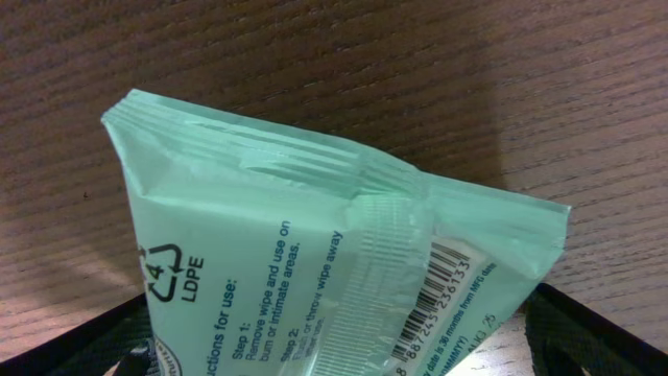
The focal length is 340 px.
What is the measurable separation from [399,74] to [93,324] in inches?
3.33

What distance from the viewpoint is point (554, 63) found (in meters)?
0.077

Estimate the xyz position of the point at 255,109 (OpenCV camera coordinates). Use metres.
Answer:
(-0.019, -0.018, 0.079)

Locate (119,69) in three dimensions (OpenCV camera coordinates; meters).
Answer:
(-0.050, -0.027, 0.077)

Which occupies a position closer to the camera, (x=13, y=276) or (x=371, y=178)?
(x=371, y=178)

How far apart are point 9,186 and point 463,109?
0.116 meters

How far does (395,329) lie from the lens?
0.066 m

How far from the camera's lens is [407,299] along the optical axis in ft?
0.207

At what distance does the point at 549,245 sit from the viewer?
0.066 meters

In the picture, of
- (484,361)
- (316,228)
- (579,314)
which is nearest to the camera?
(316,228)

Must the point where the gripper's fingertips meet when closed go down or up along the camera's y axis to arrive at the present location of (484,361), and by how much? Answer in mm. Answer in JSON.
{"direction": "down", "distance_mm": 22}

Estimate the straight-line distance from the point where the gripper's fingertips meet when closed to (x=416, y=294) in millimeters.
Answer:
38

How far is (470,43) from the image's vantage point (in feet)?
0.246

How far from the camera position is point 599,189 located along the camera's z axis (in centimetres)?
8.7

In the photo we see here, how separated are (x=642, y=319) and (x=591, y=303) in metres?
0.018

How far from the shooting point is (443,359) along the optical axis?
6.8 cm

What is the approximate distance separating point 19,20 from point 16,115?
0.022m

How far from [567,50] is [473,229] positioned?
4.9 cm

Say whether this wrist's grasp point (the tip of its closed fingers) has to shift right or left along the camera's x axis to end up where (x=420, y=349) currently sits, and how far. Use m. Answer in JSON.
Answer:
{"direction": "right", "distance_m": 0.018}

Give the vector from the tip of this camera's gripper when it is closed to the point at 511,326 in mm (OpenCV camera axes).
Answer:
(54, 8, 7)

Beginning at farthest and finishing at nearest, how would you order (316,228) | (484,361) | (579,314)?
(484,361)
(579,314)
(316,228)

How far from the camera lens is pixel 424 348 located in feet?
0.222

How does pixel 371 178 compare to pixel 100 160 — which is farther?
pixel 100 160

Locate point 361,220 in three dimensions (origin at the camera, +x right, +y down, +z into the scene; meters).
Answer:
(0.004, 0.006, 0.058)

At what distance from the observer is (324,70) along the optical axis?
0.252 feet

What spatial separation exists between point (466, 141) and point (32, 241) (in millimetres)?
118
